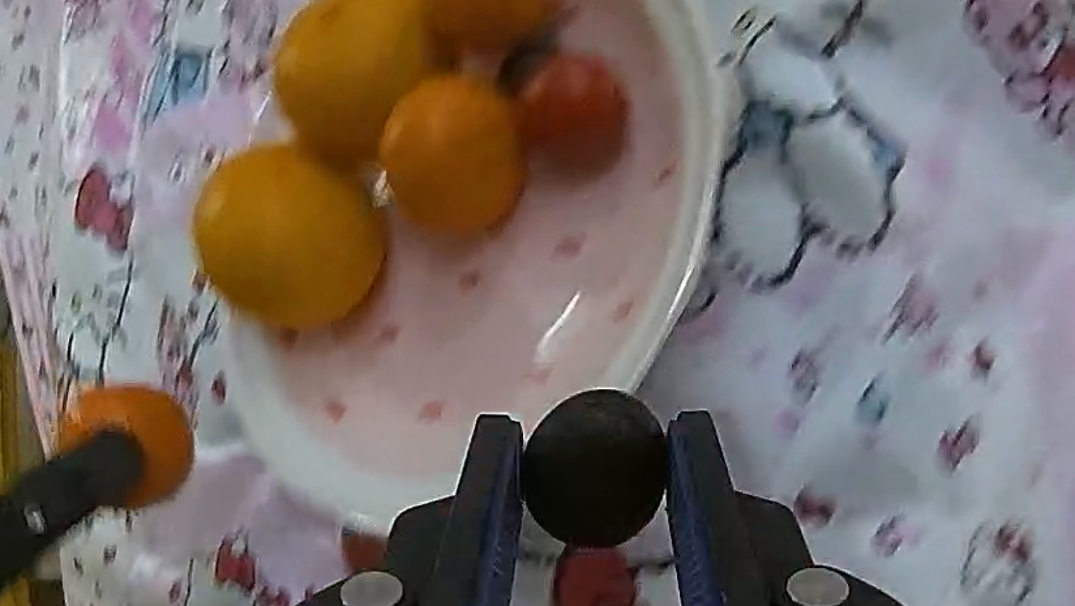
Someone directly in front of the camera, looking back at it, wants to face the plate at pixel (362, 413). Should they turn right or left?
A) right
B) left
A) right
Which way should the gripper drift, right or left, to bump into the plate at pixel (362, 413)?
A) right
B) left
B) left
